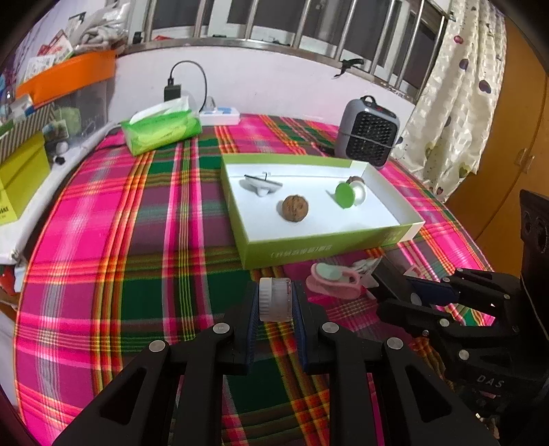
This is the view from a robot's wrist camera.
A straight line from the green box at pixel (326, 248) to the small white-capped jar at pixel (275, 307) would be 4 inches long.
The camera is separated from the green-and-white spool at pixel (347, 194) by 10 inches.
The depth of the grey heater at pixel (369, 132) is 13 inches.
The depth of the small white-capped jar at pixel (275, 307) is 4 inches.
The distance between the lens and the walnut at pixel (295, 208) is 8 inches.
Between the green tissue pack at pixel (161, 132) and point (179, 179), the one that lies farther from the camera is the green tissue pack at pixel (161, 132).
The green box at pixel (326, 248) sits 7 inches from the camera.
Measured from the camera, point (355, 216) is 10 inches away.
